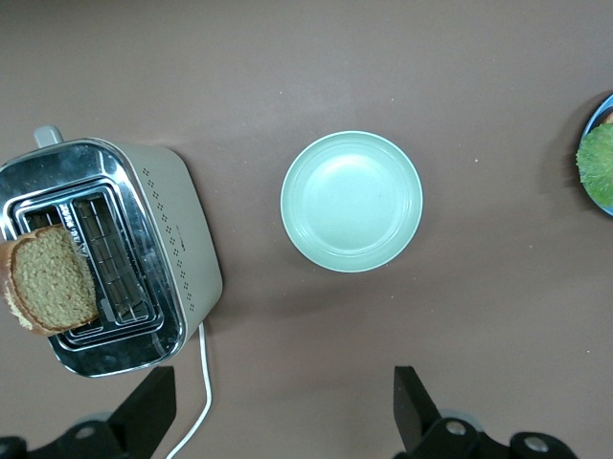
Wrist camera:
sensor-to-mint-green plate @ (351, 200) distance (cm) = 53.8
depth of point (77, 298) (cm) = 39.0
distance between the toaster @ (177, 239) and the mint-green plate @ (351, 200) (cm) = 24.7
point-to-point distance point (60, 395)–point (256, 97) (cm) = 58.0
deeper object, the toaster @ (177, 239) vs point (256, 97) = point (256, 97)
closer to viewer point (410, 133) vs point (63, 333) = point (63, 333)
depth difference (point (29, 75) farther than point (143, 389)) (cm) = 39.6
